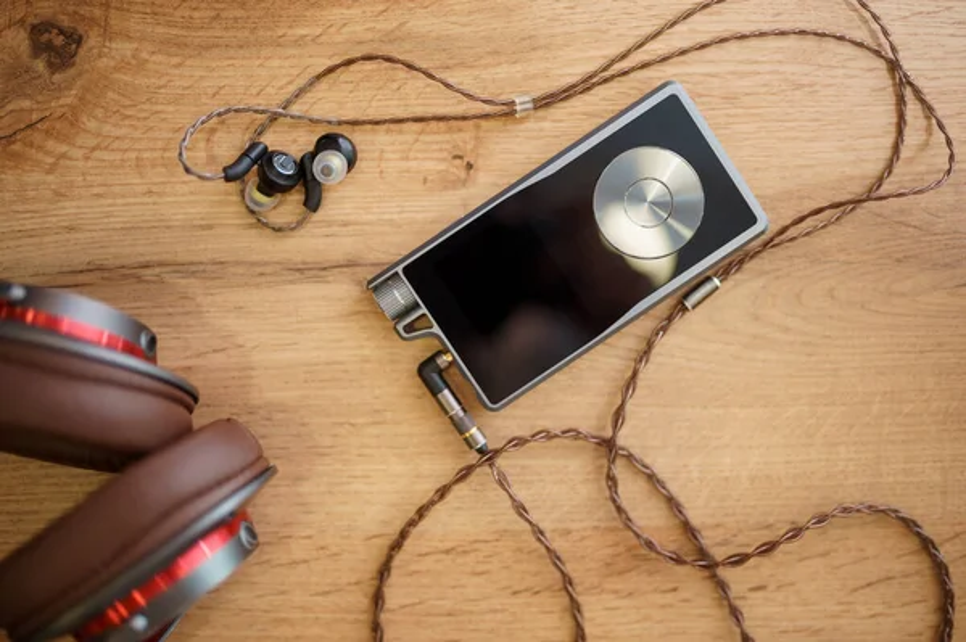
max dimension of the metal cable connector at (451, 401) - 3.8 cm
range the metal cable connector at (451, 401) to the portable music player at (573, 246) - 6.9 cm
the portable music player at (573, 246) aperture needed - 6.1 cm
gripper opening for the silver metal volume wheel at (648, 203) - 3.9 cm
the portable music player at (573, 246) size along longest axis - 12.8 cm
